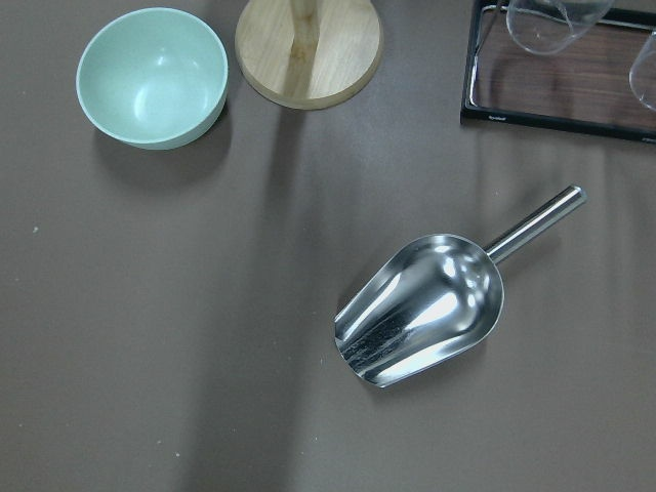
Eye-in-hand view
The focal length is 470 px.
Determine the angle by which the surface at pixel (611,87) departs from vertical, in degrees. Approximately 88 degrees.
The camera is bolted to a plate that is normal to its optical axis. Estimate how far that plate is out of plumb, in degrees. Approximately 77 degrees.
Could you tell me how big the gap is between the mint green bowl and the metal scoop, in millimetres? Approximately 193 millimetres.
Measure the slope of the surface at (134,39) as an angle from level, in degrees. Approximately 65 degrees.
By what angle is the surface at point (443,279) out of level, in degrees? Approximately 18 degrees.
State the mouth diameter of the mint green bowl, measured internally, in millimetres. Approximately 128 millimetres.
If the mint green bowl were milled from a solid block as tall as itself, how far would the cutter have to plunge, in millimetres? Approximately 50 millimetres.
